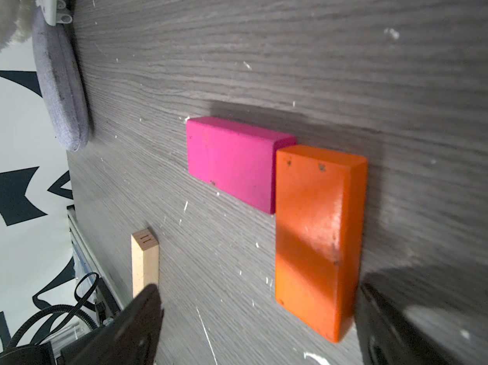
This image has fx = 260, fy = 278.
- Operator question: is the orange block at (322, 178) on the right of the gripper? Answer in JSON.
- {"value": true}
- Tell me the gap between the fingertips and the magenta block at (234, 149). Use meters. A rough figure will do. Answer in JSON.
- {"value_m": 0.05}
